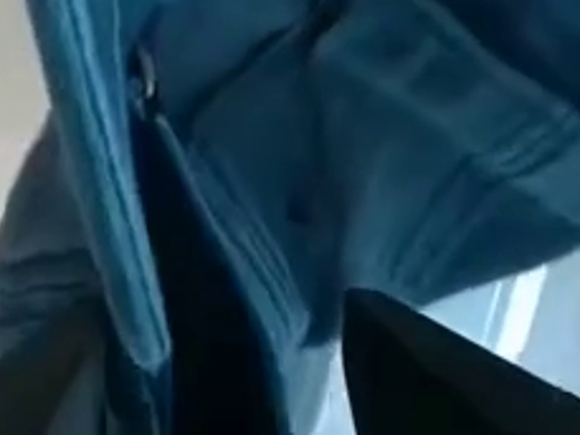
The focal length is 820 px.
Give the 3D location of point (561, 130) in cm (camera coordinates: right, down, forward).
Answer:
(5.6, -1.8, 18.2)

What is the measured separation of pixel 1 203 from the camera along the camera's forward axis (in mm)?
299

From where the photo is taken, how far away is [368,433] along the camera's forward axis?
0.10 metres

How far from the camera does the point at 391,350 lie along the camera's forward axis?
96mm

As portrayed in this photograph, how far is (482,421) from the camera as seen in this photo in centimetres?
7.7

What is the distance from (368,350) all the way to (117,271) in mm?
34

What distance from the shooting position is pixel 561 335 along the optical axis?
2.39 meters

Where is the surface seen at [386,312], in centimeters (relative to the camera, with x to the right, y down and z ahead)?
(1.1, 1.1, 10.4)

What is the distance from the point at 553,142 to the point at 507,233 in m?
0.02

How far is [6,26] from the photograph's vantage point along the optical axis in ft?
0.90

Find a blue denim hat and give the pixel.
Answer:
(373,24)

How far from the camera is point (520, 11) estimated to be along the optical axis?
0.19 m

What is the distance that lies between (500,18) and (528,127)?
26 mm

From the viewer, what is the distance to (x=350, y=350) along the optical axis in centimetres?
11.1

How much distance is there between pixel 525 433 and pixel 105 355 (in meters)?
0.04
